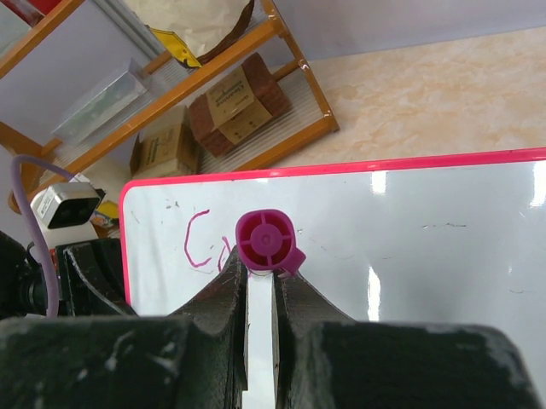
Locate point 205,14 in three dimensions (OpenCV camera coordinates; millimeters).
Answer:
(-75, -215, 367)

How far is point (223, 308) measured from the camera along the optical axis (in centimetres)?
8.2

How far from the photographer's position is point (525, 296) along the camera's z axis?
15.0 cm

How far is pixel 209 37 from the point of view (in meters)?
0.388

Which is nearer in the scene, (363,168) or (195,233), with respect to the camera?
(363,168)

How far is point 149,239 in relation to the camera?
28.7cm

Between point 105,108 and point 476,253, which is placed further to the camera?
point 105,108

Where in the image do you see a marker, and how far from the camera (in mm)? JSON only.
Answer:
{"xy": [263, 241], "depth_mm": 104}

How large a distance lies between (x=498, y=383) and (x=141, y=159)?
1.949ft

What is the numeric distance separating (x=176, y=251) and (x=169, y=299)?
0.045 m

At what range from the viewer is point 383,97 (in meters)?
0.455

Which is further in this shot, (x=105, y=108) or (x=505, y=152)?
(x=105, y=108)

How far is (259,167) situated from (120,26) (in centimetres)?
50.3

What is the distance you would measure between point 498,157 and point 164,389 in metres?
0.170

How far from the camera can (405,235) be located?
17.5 cm

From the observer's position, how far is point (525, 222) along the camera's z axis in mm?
148

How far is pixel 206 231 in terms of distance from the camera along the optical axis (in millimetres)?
250

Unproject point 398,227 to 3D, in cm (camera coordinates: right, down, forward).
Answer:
(6.7, 1.1, 17.7)
